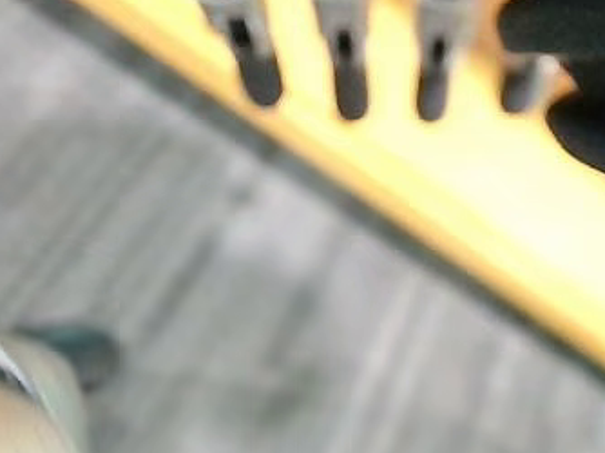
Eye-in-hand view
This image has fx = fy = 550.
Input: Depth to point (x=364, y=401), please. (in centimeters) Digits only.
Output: 61.1
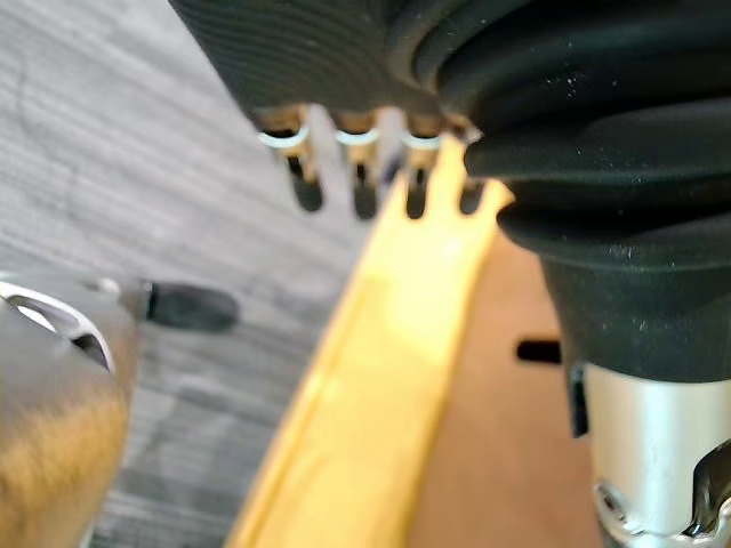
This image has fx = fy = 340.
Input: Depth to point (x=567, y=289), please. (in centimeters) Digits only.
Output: 6.9
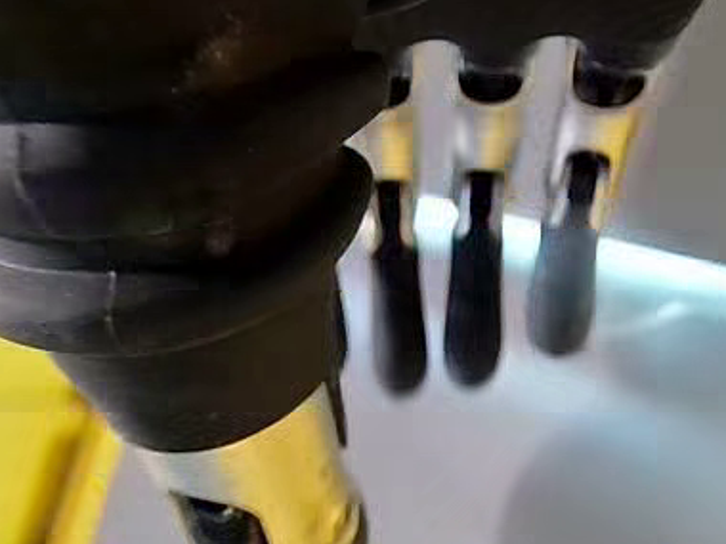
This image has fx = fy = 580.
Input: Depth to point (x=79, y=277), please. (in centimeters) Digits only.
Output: 6.5
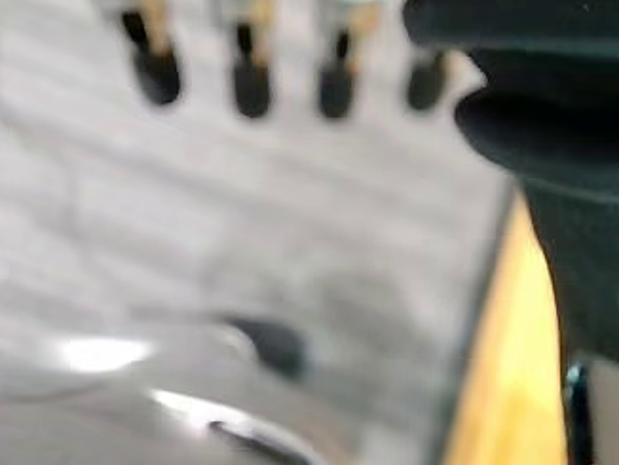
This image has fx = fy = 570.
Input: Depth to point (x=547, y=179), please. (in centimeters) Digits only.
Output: 6.7
